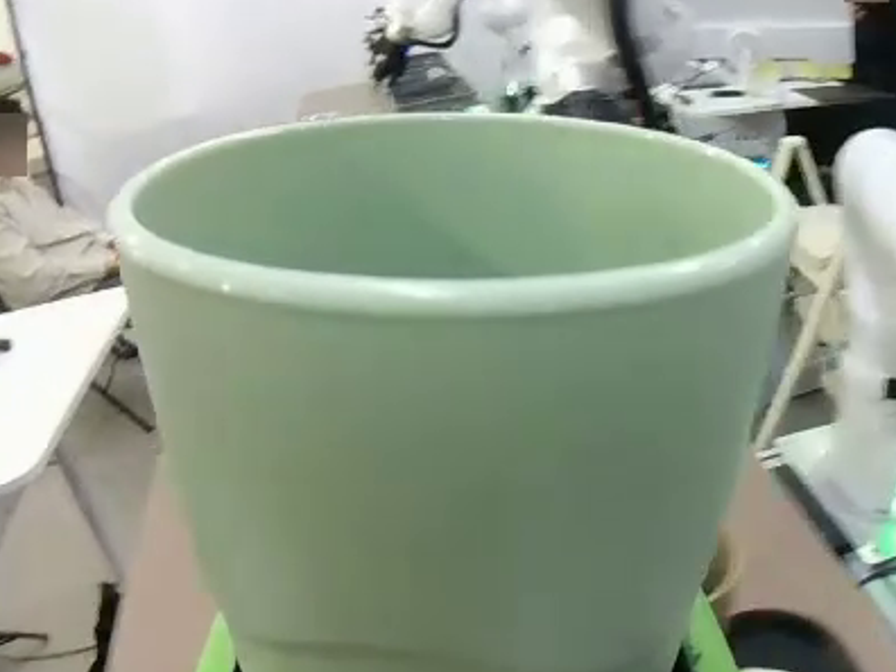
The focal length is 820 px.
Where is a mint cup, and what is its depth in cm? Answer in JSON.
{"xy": [453, 349], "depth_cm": 6.1}
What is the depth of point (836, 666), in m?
0.500
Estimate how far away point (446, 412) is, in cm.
6.4
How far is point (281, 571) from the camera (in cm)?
7.8
